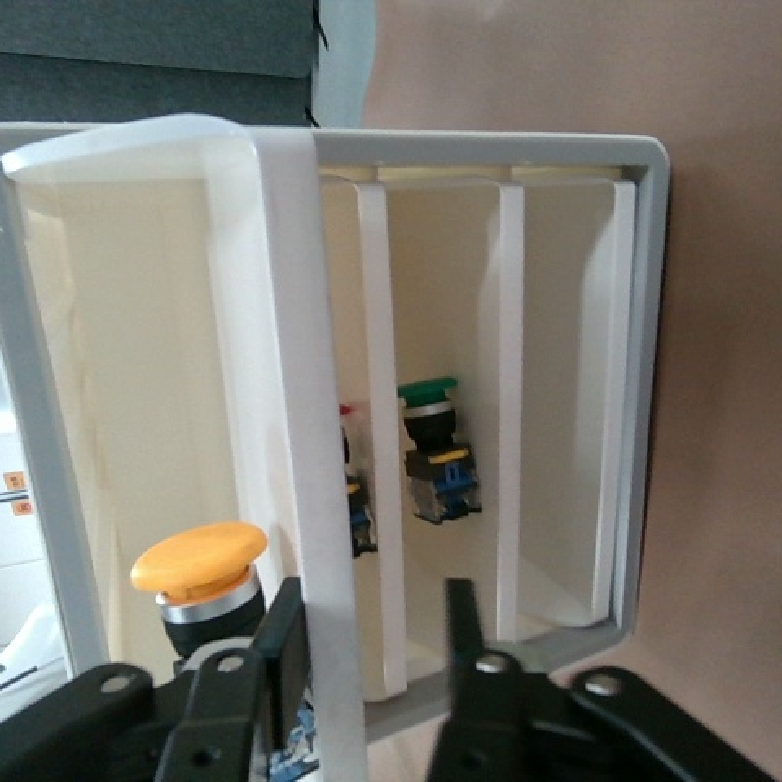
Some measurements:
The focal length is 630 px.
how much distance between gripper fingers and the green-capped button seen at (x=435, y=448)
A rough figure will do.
19 centimetres.
